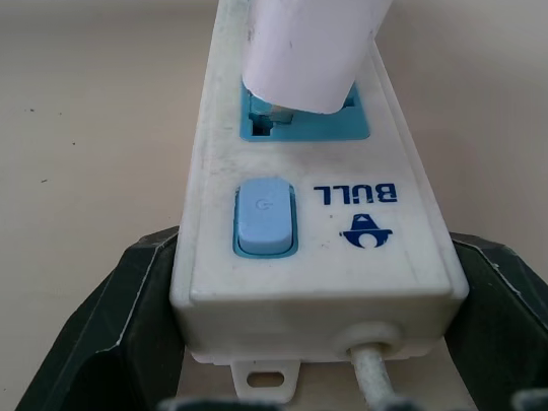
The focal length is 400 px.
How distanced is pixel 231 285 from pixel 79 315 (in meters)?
0.025

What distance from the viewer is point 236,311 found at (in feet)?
0.238

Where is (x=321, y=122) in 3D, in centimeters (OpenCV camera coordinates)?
(1.2, -2.0, 9.8)

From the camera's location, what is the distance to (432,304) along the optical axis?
7.2 centimetres

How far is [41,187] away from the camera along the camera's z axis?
0.450 ft

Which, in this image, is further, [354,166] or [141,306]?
[354,166]

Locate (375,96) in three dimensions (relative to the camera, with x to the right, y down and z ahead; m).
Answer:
(0.027, -0.029, 0.107)

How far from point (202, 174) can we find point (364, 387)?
0.177 feet

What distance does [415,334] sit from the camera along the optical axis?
0.078 meters

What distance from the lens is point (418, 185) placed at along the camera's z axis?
85mm

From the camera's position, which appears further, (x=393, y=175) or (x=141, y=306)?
(x=393, y=175)

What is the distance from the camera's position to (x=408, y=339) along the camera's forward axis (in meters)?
0.079

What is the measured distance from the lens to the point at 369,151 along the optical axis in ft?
0.300

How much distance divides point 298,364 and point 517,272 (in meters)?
0.049

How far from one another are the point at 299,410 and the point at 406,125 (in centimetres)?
7.5

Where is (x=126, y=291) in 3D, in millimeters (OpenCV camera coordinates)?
(-24, 14, 65)

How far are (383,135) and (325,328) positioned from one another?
1.87 inches

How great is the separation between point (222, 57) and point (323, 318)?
82 mm

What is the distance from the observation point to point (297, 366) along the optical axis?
0.297 feet

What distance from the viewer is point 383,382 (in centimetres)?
7.4
